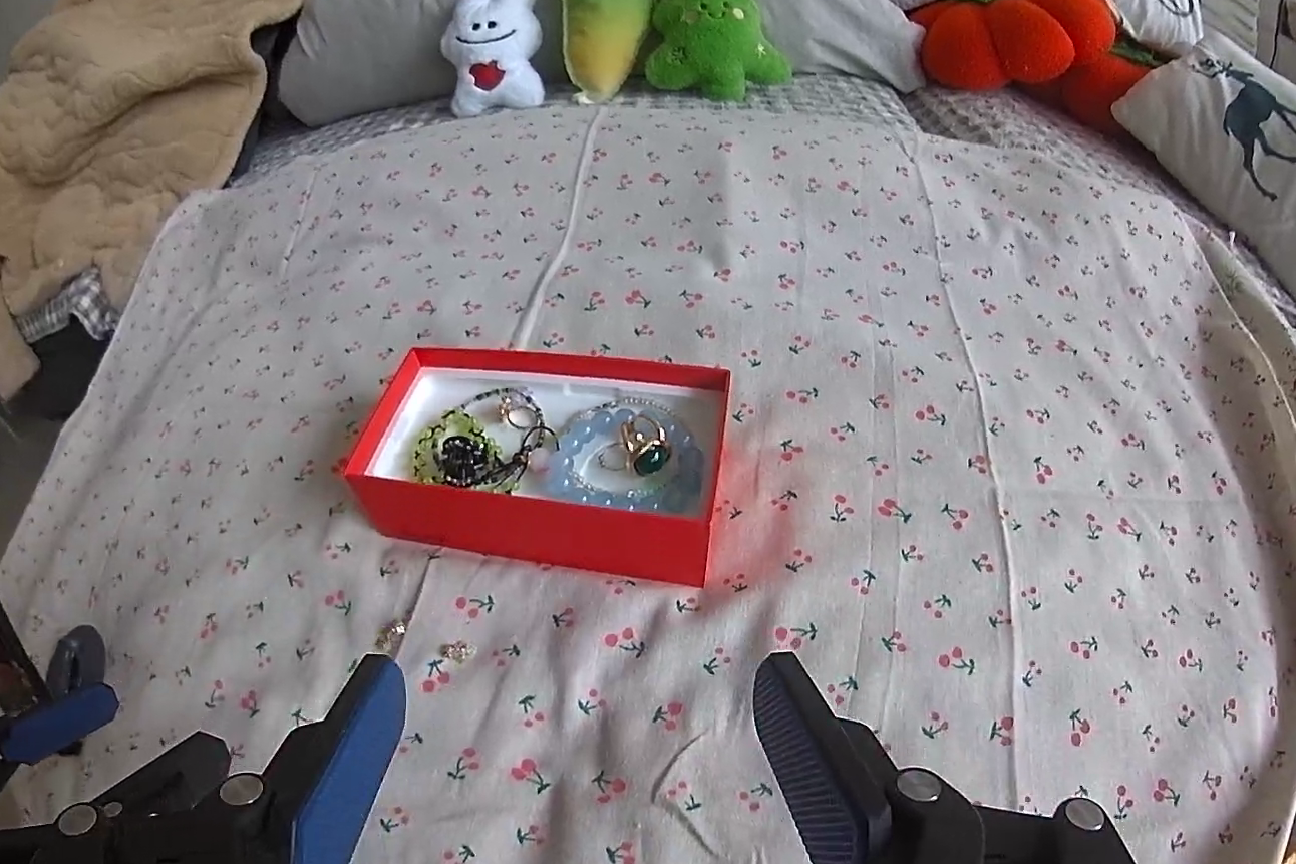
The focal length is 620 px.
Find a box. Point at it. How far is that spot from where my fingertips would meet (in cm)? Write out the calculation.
Where the fingertips would meet: at (589, 674), depth ≈ 12.9 cm
Box: at (521, 526), depth ≈ 28.9 cm
Forward = object depth − fingertip depth = 28.9 − 12.9 = 16.0 cm
Right of the fingertips ≈ -3.1 cm
Down from the fingertips ≈ -2.6 cm
Straight-line distance = √(forward² + right² + down²) = √(16.0² + (-3.1)² + (-2.6)²) = 16.5 cm
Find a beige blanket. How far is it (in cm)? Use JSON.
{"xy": [125, 104], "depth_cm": 62.3}
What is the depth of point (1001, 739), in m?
0.215
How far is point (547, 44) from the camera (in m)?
0.606
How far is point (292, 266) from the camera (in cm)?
54.5
